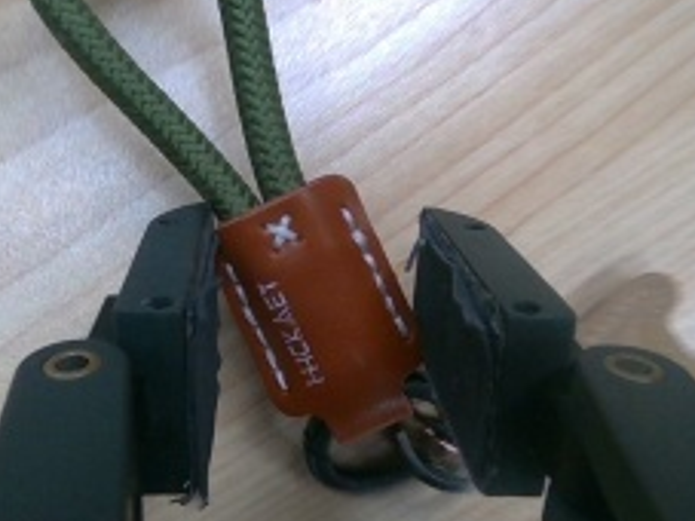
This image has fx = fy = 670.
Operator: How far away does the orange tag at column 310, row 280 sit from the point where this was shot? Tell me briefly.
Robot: The distance from the camera to the orange tag at column 310, row 280 is 9.7 centimetres.
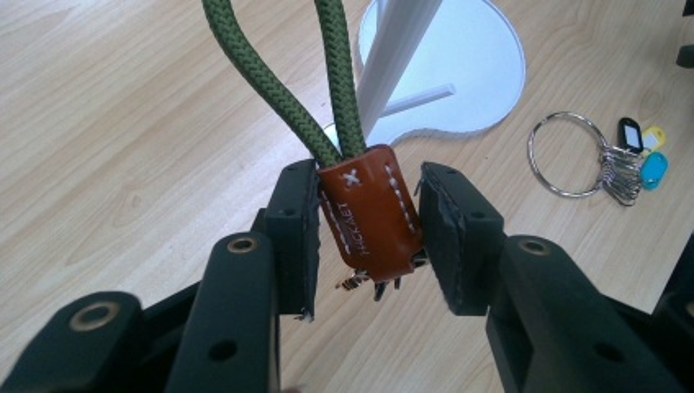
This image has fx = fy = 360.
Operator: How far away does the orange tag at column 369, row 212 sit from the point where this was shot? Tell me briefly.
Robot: The distance from the camera to the orange tag at column 369, row 212 is 10.2 centimetres.
